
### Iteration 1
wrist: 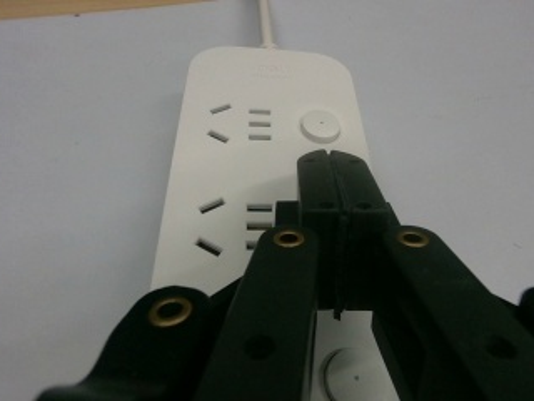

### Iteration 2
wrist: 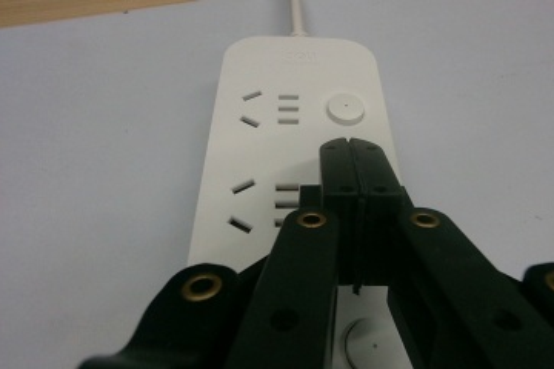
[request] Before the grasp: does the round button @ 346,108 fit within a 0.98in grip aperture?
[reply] yes
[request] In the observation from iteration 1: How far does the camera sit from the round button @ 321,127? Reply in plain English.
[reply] Maybe 5.1in.
